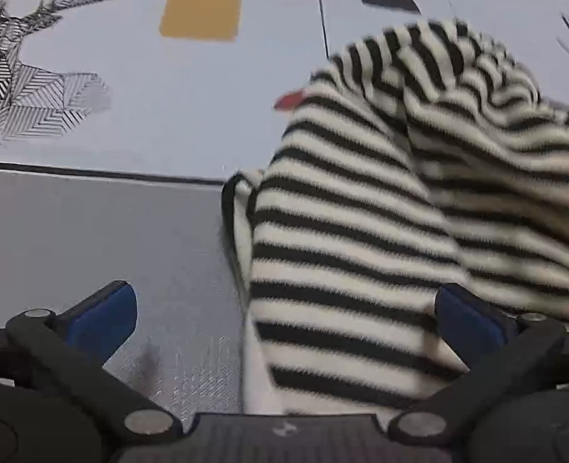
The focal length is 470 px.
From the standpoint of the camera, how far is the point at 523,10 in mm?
416

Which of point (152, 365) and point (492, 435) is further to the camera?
point (152, 365)

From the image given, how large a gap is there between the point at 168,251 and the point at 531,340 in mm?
188

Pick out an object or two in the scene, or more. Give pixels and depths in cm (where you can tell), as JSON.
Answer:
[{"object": "black-and-white striped garment", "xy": [489, 193]}, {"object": "printed bedspread", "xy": [64, 144], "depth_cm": 25.6}]

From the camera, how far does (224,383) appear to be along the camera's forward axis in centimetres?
20.9

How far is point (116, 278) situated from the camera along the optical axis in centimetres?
22.5

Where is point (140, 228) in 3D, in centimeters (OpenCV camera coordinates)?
(-7.6, 0.0, 24.0)

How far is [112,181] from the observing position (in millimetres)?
250

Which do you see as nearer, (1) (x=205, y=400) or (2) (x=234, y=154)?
(1) (x=205, y=400)

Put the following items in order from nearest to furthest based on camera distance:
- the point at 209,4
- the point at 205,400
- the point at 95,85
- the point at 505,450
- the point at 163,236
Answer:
the point at 505,450
the point at 205,400
the point at 163,236
the point at 95,85
the point at 209,4

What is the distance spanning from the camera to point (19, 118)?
260mm

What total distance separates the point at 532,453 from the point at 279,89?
283mm

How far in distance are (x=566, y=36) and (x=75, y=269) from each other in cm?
50.7

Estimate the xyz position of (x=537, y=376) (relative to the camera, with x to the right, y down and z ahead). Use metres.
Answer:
(0.049, 0.030, 0.078)

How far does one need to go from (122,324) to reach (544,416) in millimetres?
112

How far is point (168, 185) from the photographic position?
0.255m

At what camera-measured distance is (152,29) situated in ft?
1.032

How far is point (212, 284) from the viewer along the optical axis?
0.231m
